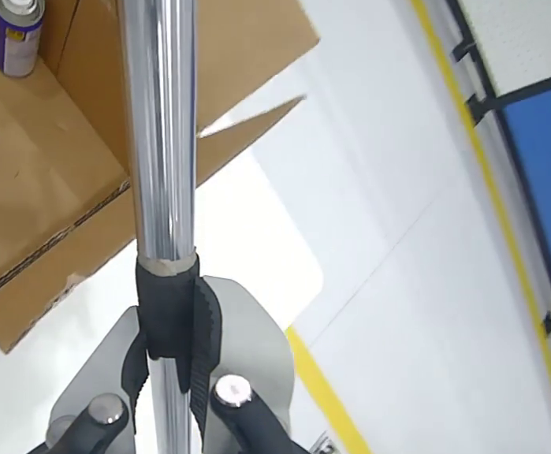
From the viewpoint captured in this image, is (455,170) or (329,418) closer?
(329,418)

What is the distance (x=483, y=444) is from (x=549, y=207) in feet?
4.341

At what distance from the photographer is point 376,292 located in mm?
1685

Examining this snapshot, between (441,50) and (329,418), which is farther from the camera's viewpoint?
(441,50)

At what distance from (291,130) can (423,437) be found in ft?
4.833

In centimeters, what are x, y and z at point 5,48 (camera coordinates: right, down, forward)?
(-25.9, -17.7, 33.9)

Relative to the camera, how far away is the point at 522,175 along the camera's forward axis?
2415 millimetres

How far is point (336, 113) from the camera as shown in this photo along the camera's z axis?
1.691m

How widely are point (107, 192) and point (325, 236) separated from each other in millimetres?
1178

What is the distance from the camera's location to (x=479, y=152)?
2.406 metres

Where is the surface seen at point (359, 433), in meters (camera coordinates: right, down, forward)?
(0.331, 0.835, 1.506)

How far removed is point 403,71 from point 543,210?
1143mm

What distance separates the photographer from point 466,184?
225.8 centimetres

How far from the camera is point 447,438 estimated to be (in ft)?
6.218

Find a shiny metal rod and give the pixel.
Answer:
[159,71]

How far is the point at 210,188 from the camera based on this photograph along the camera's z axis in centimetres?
52.7

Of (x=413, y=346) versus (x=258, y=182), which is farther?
(x=413, y=346)

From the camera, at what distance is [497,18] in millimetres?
2133
